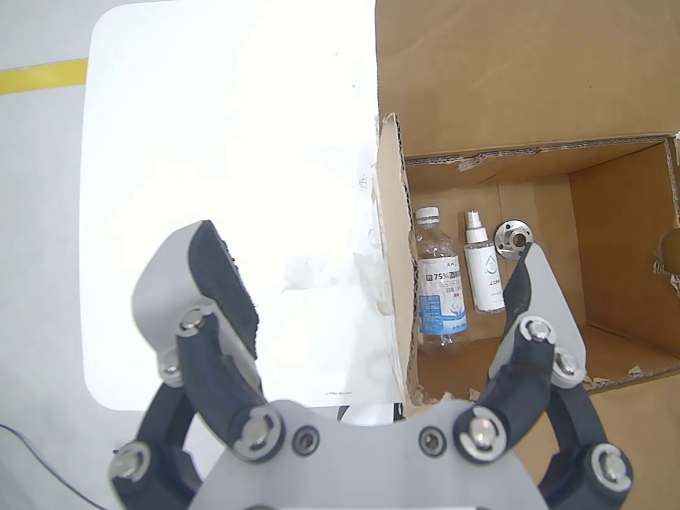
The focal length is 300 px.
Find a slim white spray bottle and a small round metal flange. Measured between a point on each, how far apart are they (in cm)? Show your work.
Slim white spray bottle: pixel (485, 274), depth ≈ 39.6 cm
Small round metal flange: pixel (511, 234), depth ≈ 41.1 cm
Difference in the image plane ≈ 6.8 cm
Depth difference = 41.1 − 39.6 = 1.5 cm
Total distance = √(difference in the image plane² + depth difference²) = √(6.8² + 1.5²) = 7.0 cm
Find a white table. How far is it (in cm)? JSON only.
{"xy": [232, 117], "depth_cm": 41.5}
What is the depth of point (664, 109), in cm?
25.6
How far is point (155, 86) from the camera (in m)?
0.410
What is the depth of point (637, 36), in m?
0.205
